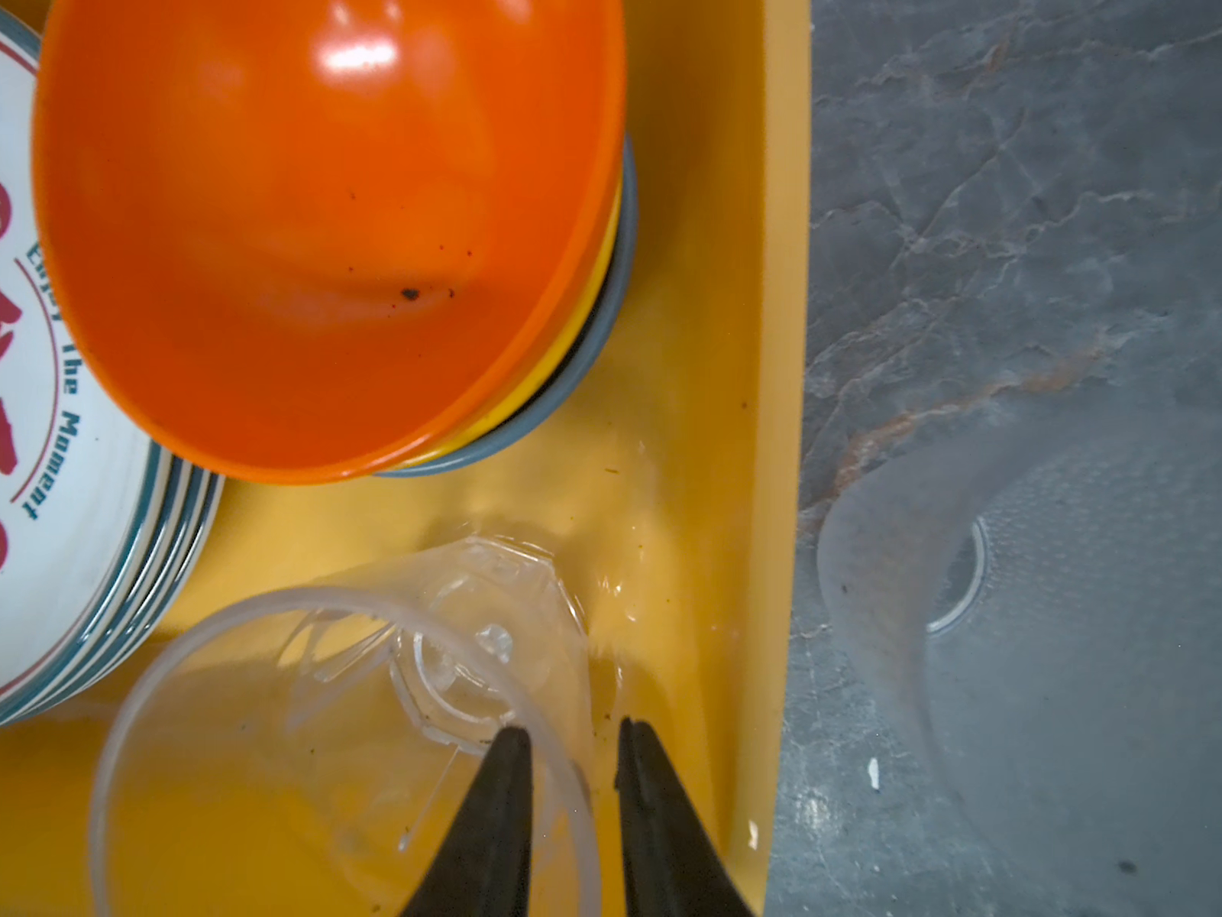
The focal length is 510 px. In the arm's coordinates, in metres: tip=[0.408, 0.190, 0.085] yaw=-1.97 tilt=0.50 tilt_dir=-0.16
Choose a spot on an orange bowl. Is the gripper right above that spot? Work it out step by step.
Orange bowl: at (331, 238)
Where the gripper would land: (565, 748)
Error right in the image ≈ -0.055 m
Error up in the image ≈ 0.097 m
Image right, in the arm's axes = (cos(yaw), sin(yaw)) = (cos(-1.97), sin(-1.97)) = (-0.389, -0.921)
Image up, in the arm's axes = (-sin(yaw), cos(yaw)) = (0.921, -0.389)
Move = error right × image right + error up × image up = -0.055 × (-0.389, -0.921) + 0.097 × (0.921, -0.389) = (0.111, 0.013) m
Goal = tip + move = (0.408, 0.190) + (0.111, 0.013) = (0.519, 0.203) m
Length of the move = √(0.111² + 0.013²) = 0.112 m
Lined up (within 0.02 m)? 0.112 ≥ 0.02, so no
